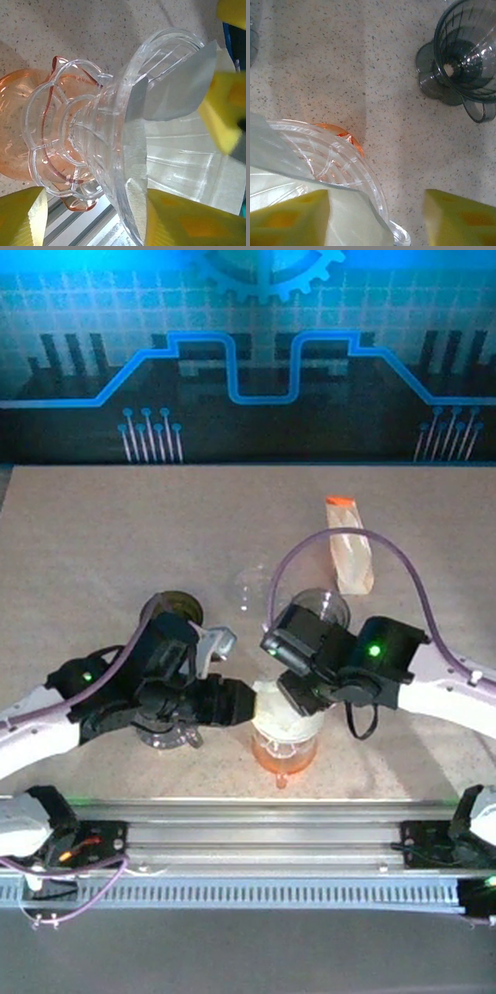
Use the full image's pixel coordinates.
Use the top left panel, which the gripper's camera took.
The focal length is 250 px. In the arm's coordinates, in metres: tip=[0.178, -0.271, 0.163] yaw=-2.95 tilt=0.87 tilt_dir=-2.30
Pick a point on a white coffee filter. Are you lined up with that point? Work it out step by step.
White coffee filter: at (184, 161)
Going straight down, the gripper lands at: (93, 200)
Offset right in the picture: about 0.072 m
Offset up in the picture: about 0.005 m
Picture right, in the arm's axes = (cos(yaw), sin(yaw)) = (cos(-2.95), sin(-2.95)) = (-0.982, -0.190)
Picture up, in the arm's axes = (-sin(yaw), cos(yaw)) = (0.190, -0.982)
Move = offset right * picture right + offset up * picture up = 0.072 * (-0.982, -0.190) + 0.005 * (0.190, -0.982) = (-0.070, -0.019) m
Goal = tip + move = (0.178, -0.271) + (-0.070, -0.019) = (0.108, -0.290) m
Distance to move = sqrt((-0.070)^2 + (-0.019)^2) = 0.073 m
Lined up (within 0.02 m)? 0.073 >= 0.02, so no
